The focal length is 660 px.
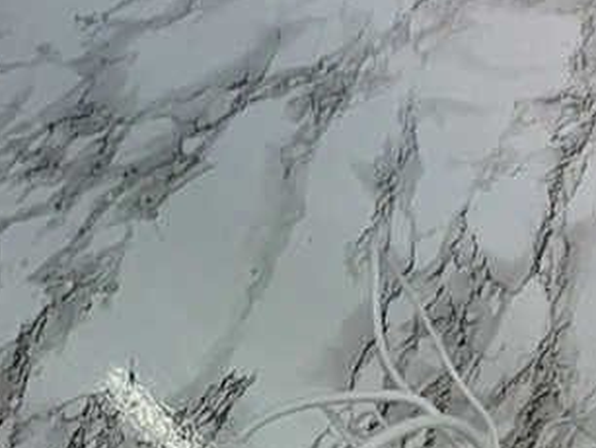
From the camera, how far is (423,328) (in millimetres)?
326

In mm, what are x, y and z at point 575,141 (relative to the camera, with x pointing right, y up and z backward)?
(180, 51, -397)

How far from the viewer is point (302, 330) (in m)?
0.32

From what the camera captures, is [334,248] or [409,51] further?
[409,51]

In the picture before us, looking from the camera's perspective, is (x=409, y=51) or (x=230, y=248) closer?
(x=230, y=248)

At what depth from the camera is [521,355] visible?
0.32m

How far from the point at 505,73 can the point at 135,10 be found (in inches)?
9.93

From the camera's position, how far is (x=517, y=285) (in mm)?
343

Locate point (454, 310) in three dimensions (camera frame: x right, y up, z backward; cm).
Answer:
(8.1, -4.5, -33.2)

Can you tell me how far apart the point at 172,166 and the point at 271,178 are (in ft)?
0.18

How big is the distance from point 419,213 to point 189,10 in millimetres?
204

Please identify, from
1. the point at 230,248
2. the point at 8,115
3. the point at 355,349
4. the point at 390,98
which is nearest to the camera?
the point at 355,349

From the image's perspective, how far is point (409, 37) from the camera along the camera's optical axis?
0.43 m

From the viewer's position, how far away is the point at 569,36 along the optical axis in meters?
0.45

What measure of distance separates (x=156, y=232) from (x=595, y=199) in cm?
25.9

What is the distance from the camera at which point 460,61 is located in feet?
1.38

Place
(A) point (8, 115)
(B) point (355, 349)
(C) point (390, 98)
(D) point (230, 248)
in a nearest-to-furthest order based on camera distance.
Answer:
(B) point (355, 349) → (D) point (230, 248) → (A) point (8, 115) → (C) point (390, 98)

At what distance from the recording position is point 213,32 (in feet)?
1.35

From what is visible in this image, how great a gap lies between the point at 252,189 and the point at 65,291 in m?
0.11

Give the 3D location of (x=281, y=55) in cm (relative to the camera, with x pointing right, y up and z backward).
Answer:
(-1.0, 10.6, -40.6)

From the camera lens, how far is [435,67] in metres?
0.41

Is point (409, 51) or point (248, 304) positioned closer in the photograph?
point (248, 304)

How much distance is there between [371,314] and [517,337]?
0.259 feet
